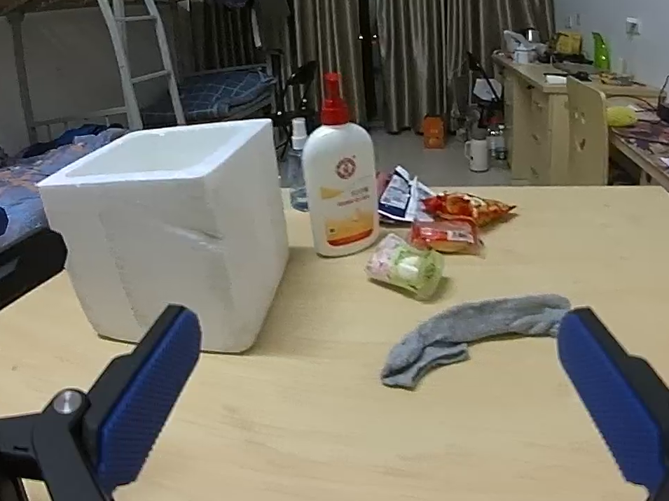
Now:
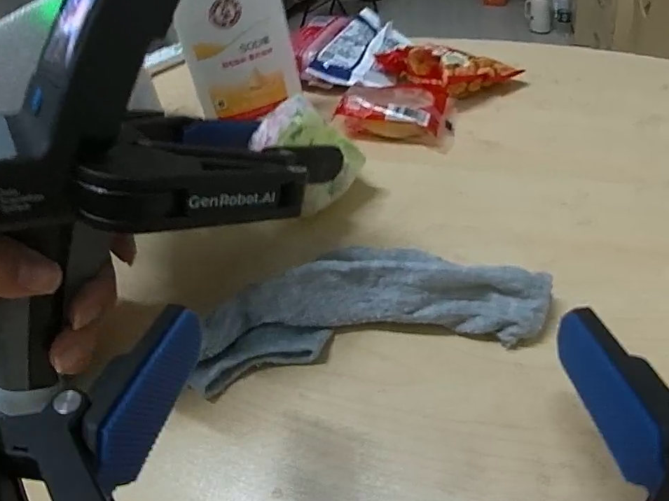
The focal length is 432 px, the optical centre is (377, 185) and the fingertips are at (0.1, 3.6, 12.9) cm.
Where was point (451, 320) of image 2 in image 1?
[526, 327]
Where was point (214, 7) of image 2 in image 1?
[340, 164]
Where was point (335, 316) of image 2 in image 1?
[470, 333]
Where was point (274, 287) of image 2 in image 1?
[436, 320]
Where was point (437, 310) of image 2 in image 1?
[520, 321]
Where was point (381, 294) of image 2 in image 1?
[494, 317]
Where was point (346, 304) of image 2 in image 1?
[476, 326]
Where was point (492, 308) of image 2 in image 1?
[546, 316]
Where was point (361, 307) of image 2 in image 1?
[482, 326]
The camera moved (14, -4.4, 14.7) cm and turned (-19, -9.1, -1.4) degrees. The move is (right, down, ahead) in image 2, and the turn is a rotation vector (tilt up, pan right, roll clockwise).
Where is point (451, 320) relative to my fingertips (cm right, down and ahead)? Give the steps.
Same point in image 1: (526, 327)
Lens distortion: too large to triangulate
Estimated depth ≈ 16.9 cm
Right of the camera ≈ 3.0 cm
Down from the camera ≈ 5.6 cm
From the fingertips = (right, down, depth) - fingertips = (3.0, 5.6, 16.9) - (0.1, 3.6, 12.9) = (2.9, 2.0, 4.0) cm
Between the fingers? no
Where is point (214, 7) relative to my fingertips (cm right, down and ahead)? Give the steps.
Same point in image 1: (340, 164)
Lens distortion: too large to triangulate
Estimated depth ≈ 25.6 cm
Right of the camera ≈ -10.9 cm
Down from the camera ≈ -11.9 cm
From the fingertips = (right, down, depth) - fingertips = (-10.9, -11.9, 25.6) - (0.1, 3.6, 12.9) = (-11.0, -15.5, 12.7) cm
Between the fingers? no
